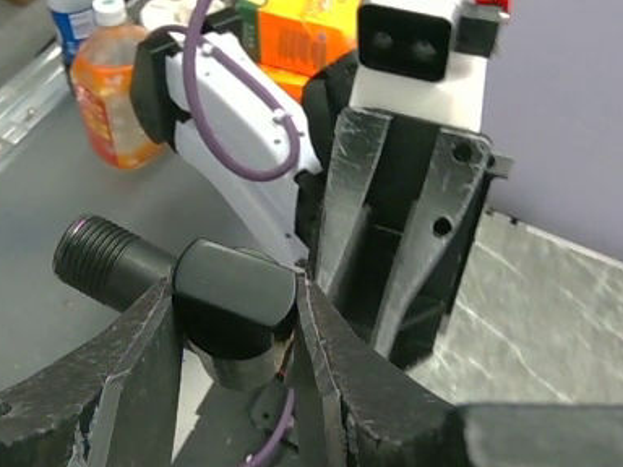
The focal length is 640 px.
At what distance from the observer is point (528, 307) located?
68.8 cm

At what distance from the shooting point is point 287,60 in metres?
0.69

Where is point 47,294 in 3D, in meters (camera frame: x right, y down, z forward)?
(-0.273, 0.063, 0.642)

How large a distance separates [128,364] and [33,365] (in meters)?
0.57

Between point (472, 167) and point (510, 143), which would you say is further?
point (510, 143)

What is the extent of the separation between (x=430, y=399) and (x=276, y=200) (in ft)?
1.36

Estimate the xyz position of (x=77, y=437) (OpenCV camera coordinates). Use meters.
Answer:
(-0.025, 0.022, 0.066)

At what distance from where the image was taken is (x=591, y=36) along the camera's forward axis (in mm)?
609

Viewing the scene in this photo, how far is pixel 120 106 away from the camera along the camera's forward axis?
661 millimetres

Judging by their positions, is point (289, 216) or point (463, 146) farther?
point (289, 216)

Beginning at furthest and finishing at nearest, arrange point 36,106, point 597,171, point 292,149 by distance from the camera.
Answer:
point 36,106
point 597,171
point 292,149

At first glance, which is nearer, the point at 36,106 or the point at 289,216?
the point at 289,216

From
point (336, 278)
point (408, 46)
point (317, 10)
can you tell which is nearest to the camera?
point (336, 278)

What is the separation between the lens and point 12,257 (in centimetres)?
66.7

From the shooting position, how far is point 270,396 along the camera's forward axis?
592 mm

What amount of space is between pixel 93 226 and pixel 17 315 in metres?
0.53

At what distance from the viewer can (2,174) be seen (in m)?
0.73

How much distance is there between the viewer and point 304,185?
44.3cm

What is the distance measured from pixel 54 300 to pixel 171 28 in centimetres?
30.2

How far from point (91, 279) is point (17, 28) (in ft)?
7.72

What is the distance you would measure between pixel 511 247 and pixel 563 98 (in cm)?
17.2

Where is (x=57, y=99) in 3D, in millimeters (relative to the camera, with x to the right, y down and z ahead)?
(-337, -177, 816)

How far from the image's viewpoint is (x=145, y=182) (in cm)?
74.0
